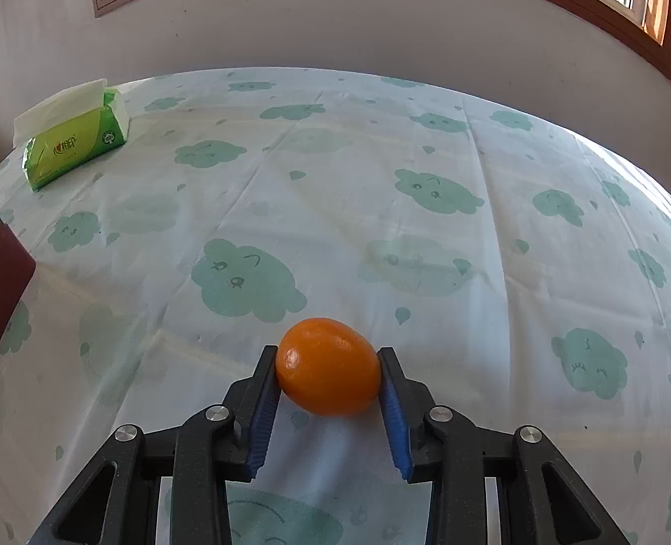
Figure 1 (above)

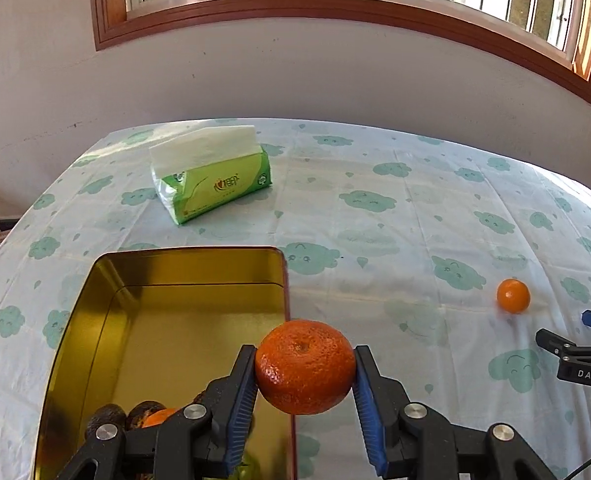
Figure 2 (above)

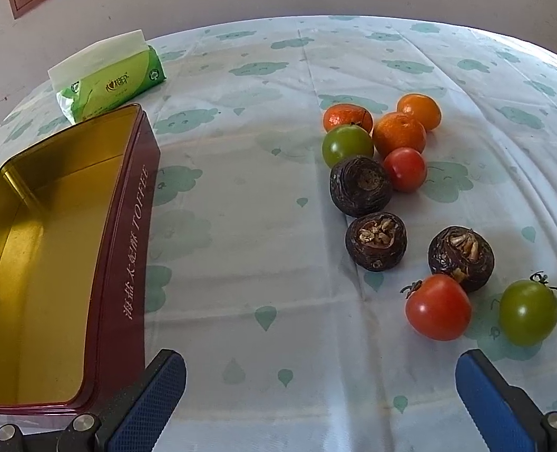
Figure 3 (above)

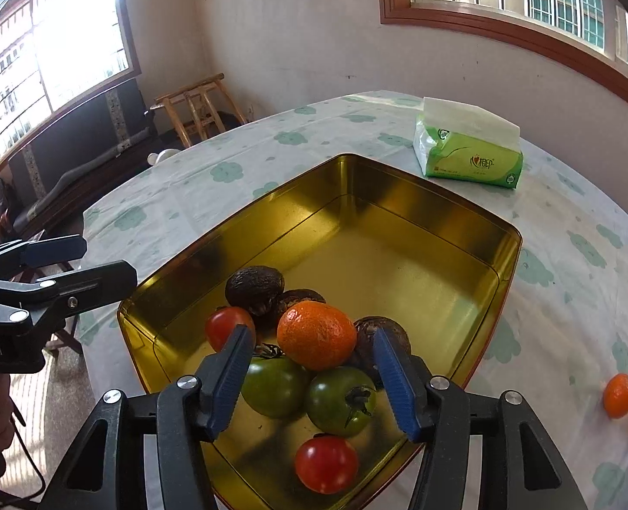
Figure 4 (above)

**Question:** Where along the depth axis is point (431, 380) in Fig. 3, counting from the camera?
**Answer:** Close to 135 millimeters.

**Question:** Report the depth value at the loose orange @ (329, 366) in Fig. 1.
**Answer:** 97 millimeters, roughly.

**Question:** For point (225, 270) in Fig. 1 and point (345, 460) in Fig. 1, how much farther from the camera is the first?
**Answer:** by 55 millimeters

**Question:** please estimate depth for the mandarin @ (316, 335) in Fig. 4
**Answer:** I'd say 123 millimeters.

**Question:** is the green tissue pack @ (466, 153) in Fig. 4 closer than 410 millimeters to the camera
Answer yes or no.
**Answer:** Yes

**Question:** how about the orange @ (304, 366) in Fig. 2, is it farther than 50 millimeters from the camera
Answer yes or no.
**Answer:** Yes

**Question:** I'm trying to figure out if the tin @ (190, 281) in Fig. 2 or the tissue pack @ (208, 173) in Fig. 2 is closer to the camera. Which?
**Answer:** The tin is nearer the lens.

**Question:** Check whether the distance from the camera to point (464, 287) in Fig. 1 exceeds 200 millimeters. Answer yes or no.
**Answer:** No

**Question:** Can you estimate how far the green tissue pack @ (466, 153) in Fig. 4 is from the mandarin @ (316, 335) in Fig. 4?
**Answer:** Close to 269 millimeters.

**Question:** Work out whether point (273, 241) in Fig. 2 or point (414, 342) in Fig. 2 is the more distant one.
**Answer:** Point (273, 241) in Fig. 2 is further away.

